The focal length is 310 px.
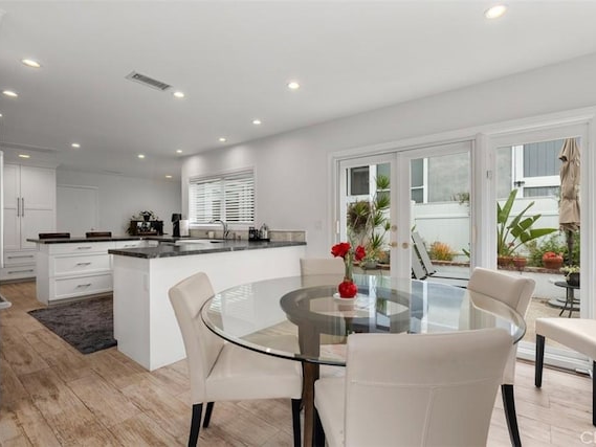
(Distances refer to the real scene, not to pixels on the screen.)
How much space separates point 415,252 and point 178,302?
8.52 feet

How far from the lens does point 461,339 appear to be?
31.0 inches

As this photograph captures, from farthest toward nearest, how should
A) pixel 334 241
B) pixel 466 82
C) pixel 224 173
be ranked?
pixel 224 173
pixel 334 241
pixel 466 82

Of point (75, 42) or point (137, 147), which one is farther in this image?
point (137, 147)

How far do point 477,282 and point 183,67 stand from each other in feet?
9.11

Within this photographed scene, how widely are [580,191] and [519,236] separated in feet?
1.86

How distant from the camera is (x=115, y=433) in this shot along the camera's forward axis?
177 cm

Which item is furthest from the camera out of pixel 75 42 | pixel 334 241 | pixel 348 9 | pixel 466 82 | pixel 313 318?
pixel 334 241

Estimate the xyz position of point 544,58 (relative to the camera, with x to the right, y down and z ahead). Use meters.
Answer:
(1.91, -1.28, 2.31)

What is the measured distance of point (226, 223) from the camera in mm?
5235

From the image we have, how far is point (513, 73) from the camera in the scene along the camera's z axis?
256 centimetres

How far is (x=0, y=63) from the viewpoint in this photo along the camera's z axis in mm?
2459

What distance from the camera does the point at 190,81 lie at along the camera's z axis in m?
2.78

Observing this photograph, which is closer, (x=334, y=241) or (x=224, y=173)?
(x=334, y=241)

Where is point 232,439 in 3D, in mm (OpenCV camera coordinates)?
(-365, 1202, 1718)

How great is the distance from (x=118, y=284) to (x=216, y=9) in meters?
2.44

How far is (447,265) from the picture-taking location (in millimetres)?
3113

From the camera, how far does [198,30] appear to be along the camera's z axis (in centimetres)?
204

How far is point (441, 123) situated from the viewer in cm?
297

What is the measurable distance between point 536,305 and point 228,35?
11.1ft

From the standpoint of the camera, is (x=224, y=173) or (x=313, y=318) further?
(x=224, y=173)

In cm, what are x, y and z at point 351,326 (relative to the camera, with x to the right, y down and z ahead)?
(25, 47, 140)

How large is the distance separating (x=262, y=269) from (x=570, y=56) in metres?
3.37
